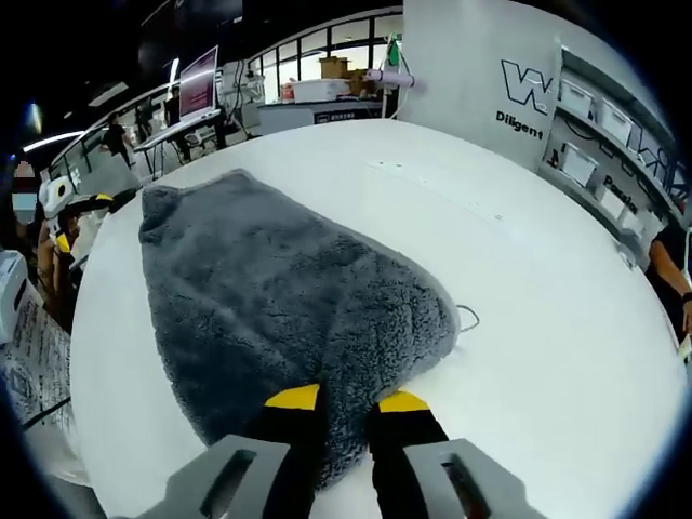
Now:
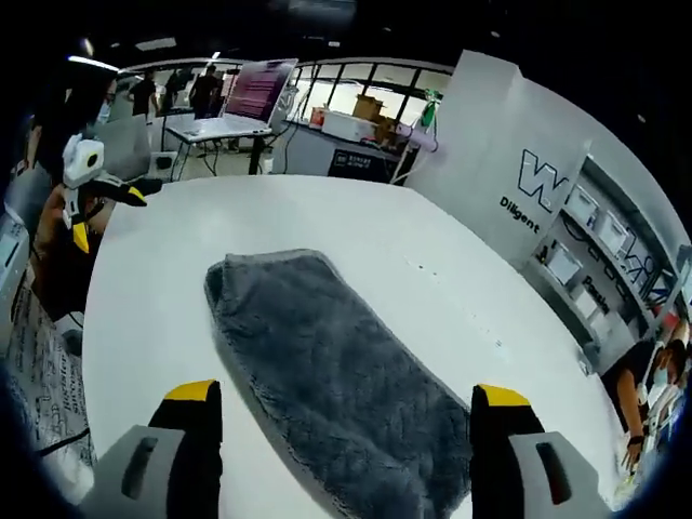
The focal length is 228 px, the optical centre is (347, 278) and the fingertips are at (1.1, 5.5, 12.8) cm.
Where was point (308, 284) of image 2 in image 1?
[225, 193]
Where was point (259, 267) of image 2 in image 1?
[182, 194]
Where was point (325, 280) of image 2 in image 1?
[243, 187]
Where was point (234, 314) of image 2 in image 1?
[149, 229]
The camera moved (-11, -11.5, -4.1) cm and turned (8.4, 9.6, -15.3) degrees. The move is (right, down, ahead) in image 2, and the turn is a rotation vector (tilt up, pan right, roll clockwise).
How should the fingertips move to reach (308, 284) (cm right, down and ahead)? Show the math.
Same point in image 1: (225, 193)
Lens distortion: too large to triangulate
Depth by eye ≈ 26.2 cm
Right of the camera = (x - centre x) * depth / focal length = (308 - 347) * 26.2 / 228 = -4.5 cm
Down from the camera = (y - centre y) * depth / focal length = (284 - 278) * 26.2 / 228 = 0.7 cm
From the fingertips = (right, down, depth) - fingertips = (-4.5, 0.7, 26.2) - (1.1, 5.5, 12.8) = (-5.6, -4.8, 13.4) cm
Between the fingers? no
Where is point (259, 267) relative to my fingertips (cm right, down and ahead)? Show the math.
Same point in image 1: (182, 194)
Lens distortion: too large to triangulate
Depth by eye ≈ 25.7 cm
Right of the camera ≈ -10.4 cm
Down from the camera ≈ -1.3 cm
From the fingertips = (right, down, depth) - fingertips = (-10.4, -1.3, 25.7) - (1.1, 5.5, 12.8) = (-11.5, -6.8, 12.9) cm
Between the fingers? no
